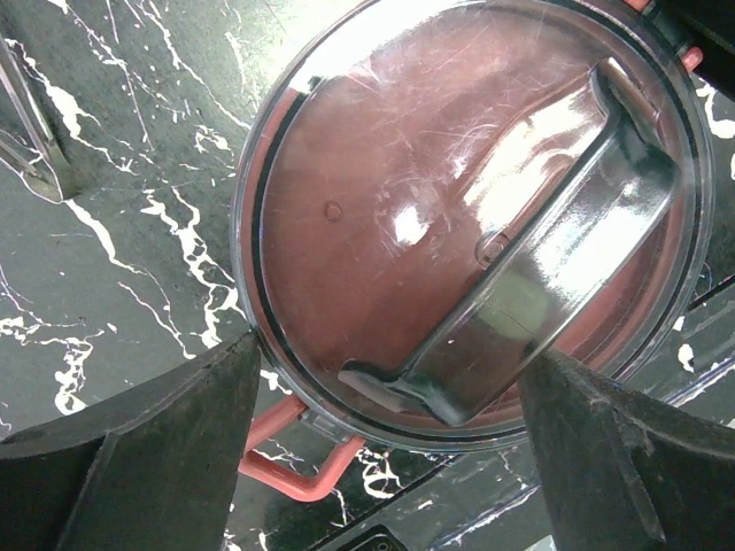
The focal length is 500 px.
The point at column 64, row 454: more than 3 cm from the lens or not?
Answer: Yes
